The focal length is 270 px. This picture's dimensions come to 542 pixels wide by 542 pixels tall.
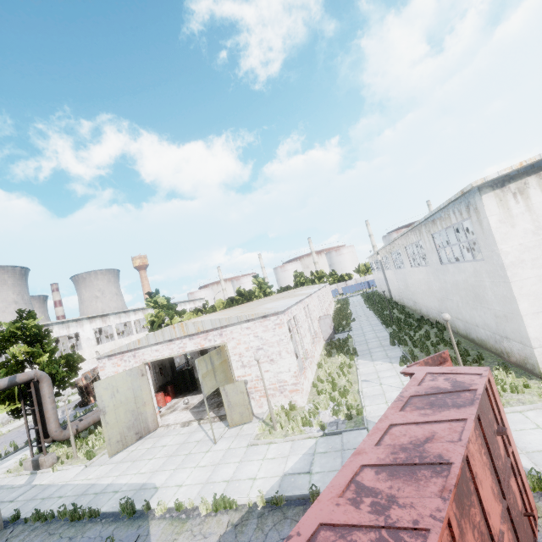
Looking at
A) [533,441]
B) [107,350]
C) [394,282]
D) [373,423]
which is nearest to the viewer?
[533,441]

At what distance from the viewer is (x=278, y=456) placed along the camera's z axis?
10.2 metres

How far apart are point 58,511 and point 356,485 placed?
12.5 meters

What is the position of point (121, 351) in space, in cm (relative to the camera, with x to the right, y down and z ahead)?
(-933, 505, 1692)

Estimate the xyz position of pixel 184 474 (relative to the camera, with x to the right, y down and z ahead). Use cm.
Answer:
(-345, 809, 1076)

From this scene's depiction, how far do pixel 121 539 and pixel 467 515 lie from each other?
9827 millimetres

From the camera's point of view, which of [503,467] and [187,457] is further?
[187,457]

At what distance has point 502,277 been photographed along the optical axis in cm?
1114

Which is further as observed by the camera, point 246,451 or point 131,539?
point 246,451

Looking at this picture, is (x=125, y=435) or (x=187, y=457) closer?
(x=187, y=457)

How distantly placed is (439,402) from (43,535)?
13613 mm

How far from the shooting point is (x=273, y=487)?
8695 mm

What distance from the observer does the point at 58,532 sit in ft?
30.7

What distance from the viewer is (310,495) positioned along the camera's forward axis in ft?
24.7

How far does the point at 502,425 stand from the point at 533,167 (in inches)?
405

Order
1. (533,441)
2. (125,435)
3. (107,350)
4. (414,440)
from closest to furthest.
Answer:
1. (414,440)
2. (533,441)
3. (125,435)
4. (107,350)

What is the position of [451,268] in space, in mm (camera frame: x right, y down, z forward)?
(10696, -125, 16031)

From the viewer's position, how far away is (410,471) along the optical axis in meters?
3.75

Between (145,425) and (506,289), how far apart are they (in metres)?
19.3

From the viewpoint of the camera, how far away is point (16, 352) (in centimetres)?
1630

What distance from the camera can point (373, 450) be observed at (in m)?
4.31

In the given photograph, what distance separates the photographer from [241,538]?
281 inches

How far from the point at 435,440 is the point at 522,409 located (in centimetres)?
787
